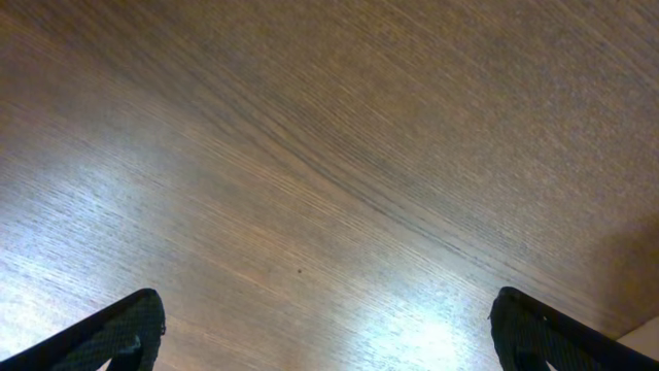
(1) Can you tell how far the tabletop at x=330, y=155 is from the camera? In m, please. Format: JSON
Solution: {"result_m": 0.236}
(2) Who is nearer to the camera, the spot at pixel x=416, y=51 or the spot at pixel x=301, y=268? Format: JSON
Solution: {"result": "spot at pixel x=416, y=51"}
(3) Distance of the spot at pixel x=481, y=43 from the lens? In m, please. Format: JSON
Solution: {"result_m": 0.210}
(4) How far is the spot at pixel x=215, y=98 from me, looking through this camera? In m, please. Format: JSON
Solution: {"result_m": 0.224}
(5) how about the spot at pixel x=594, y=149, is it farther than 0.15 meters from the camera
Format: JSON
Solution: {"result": true}
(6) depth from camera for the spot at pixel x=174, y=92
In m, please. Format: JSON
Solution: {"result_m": 0.223}
